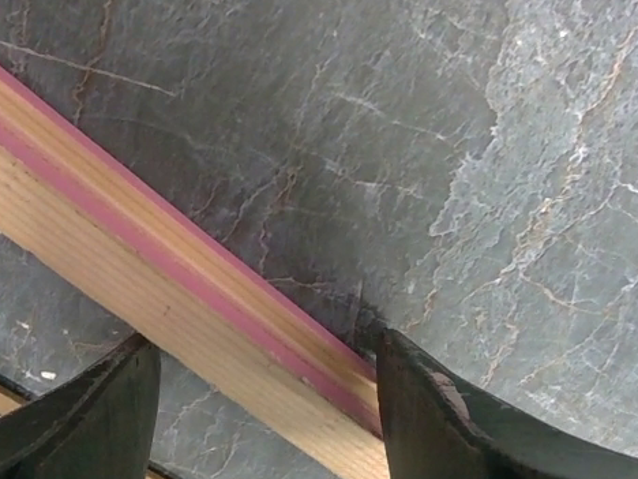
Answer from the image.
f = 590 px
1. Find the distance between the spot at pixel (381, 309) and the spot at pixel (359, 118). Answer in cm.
4.8 cm
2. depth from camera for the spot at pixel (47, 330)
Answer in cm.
14.4 cm
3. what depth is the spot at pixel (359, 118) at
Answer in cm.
12.9 cm
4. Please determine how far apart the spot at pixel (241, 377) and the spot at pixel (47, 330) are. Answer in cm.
5.3 cm
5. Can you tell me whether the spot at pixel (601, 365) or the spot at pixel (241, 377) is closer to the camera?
the spot at pixel (241, 377)
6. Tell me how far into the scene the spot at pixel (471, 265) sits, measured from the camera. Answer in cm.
14.5 cm
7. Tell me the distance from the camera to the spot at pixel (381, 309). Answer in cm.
14.8 cm
